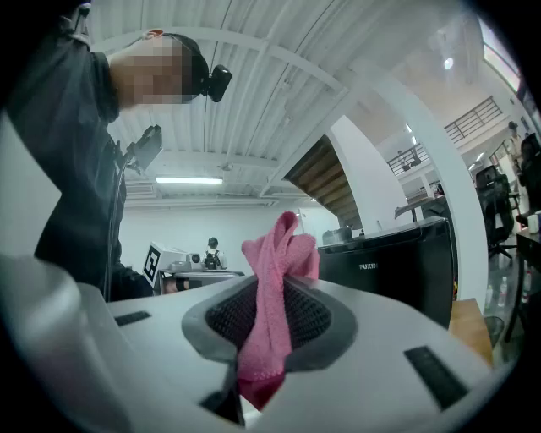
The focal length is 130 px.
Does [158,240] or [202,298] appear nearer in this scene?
[202,298]

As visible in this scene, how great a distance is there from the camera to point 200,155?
1.95 metres

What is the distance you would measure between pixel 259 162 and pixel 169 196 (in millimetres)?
2558

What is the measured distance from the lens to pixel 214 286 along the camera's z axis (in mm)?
78

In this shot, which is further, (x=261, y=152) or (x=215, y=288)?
(x=261, y=152)

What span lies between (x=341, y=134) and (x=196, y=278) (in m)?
2.38

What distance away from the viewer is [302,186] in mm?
3041

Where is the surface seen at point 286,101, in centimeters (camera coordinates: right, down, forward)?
(24.4, -147.3, 133.9)

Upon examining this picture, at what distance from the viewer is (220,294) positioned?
7.1 centimetres

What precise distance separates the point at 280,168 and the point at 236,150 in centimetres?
89.6

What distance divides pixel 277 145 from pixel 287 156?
28.4 cm

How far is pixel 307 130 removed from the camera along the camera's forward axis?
1649 millimetres

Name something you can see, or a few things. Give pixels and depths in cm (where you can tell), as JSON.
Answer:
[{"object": "fridge", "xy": [398, 271]}, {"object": "cloth", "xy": [274, 296], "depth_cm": 9.7}]

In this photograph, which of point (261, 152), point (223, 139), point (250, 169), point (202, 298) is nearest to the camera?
point (202, 298)

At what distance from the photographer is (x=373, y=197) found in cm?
140.8

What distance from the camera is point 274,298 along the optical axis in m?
0.10

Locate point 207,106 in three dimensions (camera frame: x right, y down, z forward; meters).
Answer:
(-0.748, -1.351, 1.230)

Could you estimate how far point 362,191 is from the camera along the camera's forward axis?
130.8 cm
